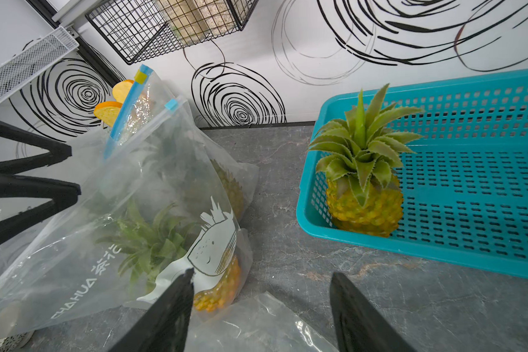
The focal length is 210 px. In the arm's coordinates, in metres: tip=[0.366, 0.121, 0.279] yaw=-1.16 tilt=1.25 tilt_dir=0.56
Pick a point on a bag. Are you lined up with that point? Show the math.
Bag: at (141, 249)
Spot straight below the gripper: (344, 343)
Offset right in the image ≈ -0.183 m
Offset up in the image ≈ 0.069 m
Image right, in the arm's axes = (cos(yaw), sin(yaw)) = (cos(-1.16), sin(-1.16)) = (0.399, -0.917)
Image up, in the arm's axes = (-sin(yaw), cos(yaw)) = (0.917, 0.399)
Move = offset right × image right + offset up × image up = -0.183 × (0.399, -0.917) + 0.069 × (0.917, 0.399) = (-0.010, 0.195) m
New position = tip + move = (0.366, 0.121) + (-0.010, 0.195) = (0.356, 0.316) m
Distance to move = √((-0.010)² + 0.195²) = 0.195 m
Lined up (within 0.02 m)? 0.195 ≥ 0.02, so no
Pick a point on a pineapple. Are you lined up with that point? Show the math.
Pineapple: at (364, 213)
Spot straight below the gripper: (344, 343)
Offset right in the image ≈ 0.065 m
Offset up in the image ≈ 0.110 m
Image right, in the arm's axes = (cos(yaw), sin(yaw)) = (cos(-1.16), sin(-1.16)) = (0.399, -0.917)
Image up, in the arm's axes = (-sin(yaw), cos(yaw)) = (0.917, 0.399)
Move = offset right × image right + offset up × image up = 0.065 × (0.399, -0.917) + 0.110 × (0.917, 0.399) = (0.127, -0.016) m
New position = tip + move = (0.366, 0.121) + (0.127, -0.016) = (0.493, 0.105) m
Distance to move = √(0.127² + (-0.016)²) = 0.128 m
Lined up (within 0.02 m)? 0.128 ≥ 0.02, so no
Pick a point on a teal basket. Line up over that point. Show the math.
Teal basket: at (483, 180)
Spot straight below the gripper: (344, 343)
Offset right in the image ≈ 0.248 m
Offset up in the image ≈ 0.173 m
Image right, in the arm's axes = (cos(yaw), sin(yaw)) = (cos(-1.16), sin(-1.16)) = (0.399, -0.917)
Image up, in the arm's axes = (-sin(yaw), cos(yaw)) = (0.917, 0.399)
Move = offset right × image right + offset up × image up = 0.248 × (0.399, -0.917) + 0.173 × (0.917, 0.399) = (0.258, -0.158) m
New position = tip + move = (0.366, 0.121) + (0.258, -0.158) = (0.624, -0.037) m
Distance to move = √(0.258² + (-0.158)²) = 0.303 m
Lined up before moving (within 0.02 m)? 0.303 ≥ 0.02, so no
